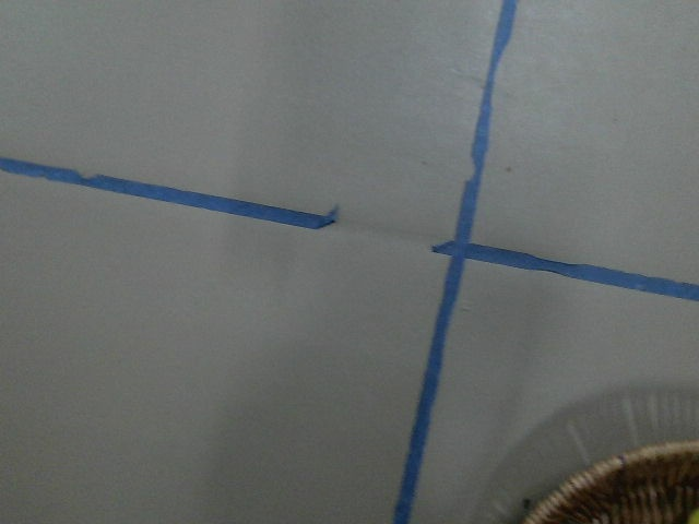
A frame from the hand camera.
Question: Tell me the distance between the camera and the spot at [220, 283]. No need to be exact.
Answer: 34 cm.

Question: Tell me the distance between the camera and the spot at [351, 304]. No need to be exact.
Answer: 33 cm.

Question: Tell me the distance between the camera and the spot at [211, 162]. No need to be exact.
Answer: 35 cm.

